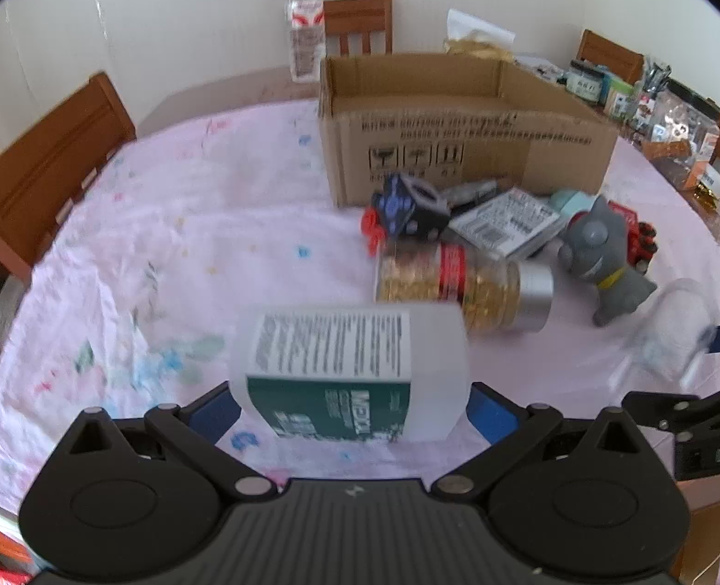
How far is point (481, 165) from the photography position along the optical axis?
231mm

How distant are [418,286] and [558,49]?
169.7cm

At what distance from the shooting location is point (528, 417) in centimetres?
9.0

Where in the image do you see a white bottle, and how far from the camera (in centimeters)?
(349, 367), 10.5 centimeters

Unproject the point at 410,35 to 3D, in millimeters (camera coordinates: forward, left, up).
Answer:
(1055, -202, 1004)

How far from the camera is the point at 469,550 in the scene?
1.59 inches

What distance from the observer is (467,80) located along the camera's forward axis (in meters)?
0.385

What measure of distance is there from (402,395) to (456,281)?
7.0cm

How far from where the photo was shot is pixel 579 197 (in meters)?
0.231

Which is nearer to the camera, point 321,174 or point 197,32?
point 321,174

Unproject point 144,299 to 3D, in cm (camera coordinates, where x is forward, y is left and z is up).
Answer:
(20.3, 14.8, -0.4)

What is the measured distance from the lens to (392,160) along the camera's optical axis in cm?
22.5

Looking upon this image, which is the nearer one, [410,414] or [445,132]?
[410,414]

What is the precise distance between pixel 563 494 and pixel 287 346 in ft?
0.298

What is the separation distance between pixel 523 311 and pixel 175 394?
0.186 meters

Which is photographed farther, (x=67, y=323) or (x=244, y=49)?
(x=244, y=49)

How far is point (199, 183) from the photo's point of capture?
0.955 ft

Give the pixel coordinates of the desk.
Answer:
(174, 234)

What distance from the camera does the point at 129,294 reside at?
20.7cm
